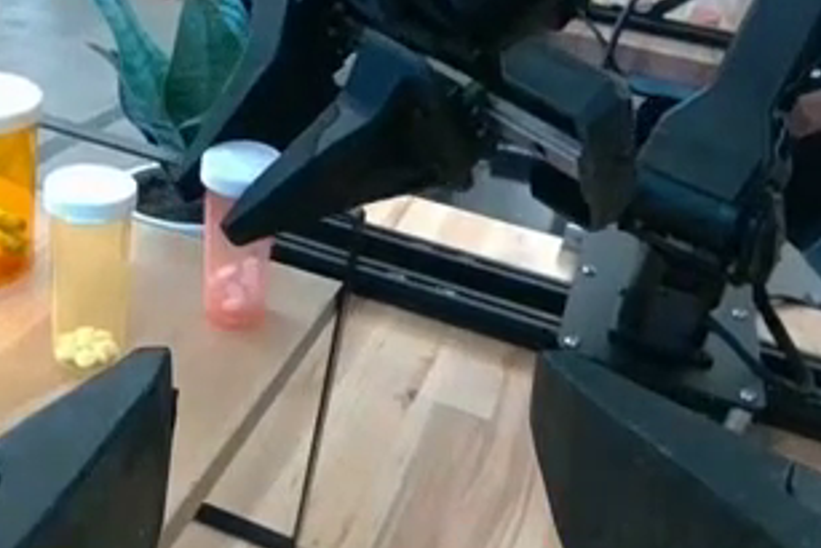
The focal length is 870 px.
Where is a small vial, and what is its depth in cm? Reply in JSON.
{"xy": [86, 191], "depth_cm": 25.2}
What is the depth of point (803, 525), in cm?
6.5
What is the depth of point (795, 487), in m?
0.071
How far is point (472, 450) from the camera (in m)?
0.492
